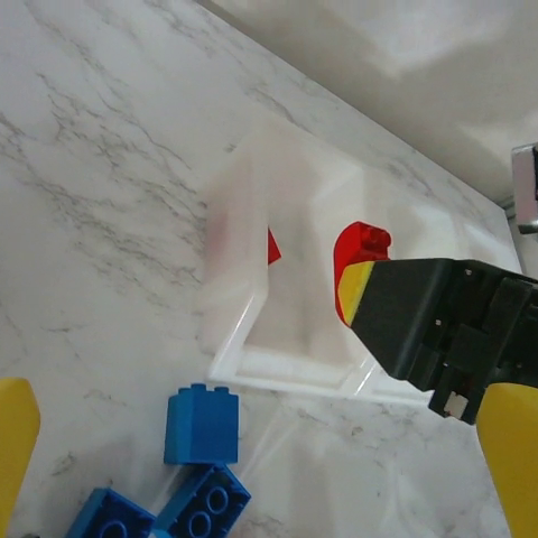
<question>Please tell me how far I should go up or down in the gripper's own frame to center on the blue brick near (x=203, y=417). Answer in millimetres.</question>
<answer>down 121</answer>
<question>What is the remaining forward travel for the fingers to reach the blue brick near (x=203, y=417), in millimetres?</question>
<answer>103</answer>
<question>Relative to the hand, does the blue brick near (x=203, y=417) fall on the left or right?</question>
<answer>left</answer>
